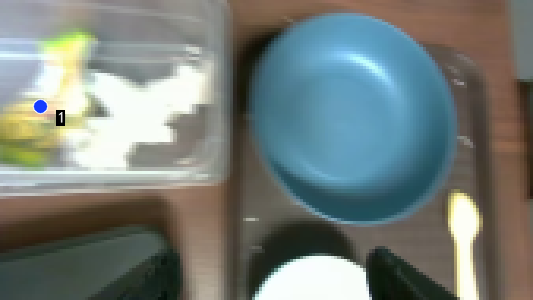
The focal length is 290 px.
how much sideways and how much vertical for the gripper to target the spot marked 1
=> 188 millimetres left / 9 millimetres up
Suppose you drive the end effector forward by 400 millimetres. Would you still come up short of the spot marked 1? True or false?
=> False
